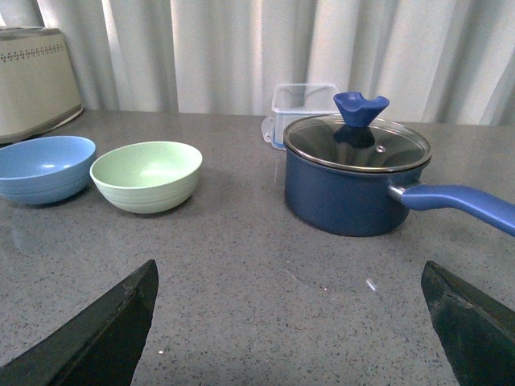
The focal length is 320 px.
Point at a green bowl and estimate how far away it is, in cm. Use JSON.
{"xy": [146, 177], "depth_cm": 45.8}
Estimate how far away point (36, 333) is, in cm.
25.7
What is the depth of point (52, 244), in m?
0.351
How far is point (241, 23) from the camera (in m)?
0.678
